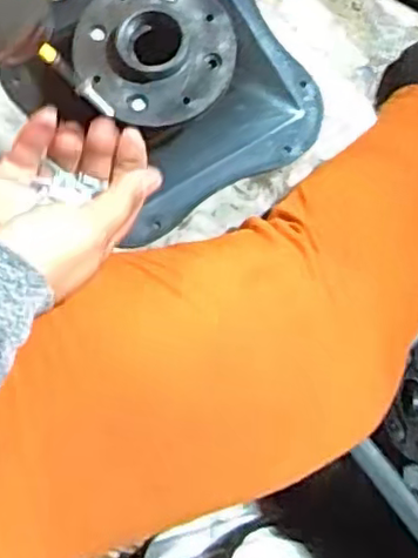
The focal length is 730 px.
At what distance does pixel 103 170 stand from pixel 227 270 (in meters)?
0.087

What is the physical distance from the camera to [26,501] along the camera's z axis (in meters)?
0.368

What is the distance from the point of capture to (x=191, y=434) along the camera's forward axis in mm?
376

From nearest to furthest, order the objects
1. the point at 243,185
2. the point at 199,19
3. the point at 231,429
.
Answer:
the point at 231,429 < the point at 199,19 < the point at 243,185

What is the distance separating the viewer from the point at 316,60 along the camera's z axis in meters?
0.495

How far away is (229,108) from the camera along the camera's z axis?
1.558 feet

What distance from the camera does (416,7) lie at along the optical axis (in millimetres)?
754

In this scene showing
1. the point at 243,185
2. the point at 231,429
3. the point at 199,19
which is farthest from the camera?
the point at 243,185

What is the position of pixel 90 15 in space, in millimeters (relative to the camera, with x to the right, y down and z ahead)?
(-72, -160, 425)

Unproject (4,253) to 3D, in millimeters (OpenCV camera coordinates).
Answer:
(-89, -12, 321)

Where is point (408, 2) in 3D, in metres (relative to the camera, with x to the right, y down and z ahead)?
(0.218, -0.301, 0.755)

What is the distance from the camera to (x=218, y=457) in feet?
1.239

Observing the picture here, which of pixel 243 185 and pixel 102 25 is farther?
pixel 243 185

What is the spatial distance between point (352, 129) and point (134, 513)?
0.282 meters

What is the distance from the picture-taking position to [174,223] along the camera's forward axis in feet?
1.603

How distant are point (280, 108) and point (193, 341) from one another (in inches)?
7.31

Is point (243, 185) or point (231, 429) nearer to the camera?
point (231, 429)

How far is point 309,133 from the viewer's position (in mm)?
493

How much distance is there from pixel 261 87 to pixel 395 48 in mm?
347

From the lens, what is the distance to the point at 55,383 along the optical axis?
1.243ft

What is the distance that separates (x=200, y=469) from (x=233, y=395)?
38 millimetres
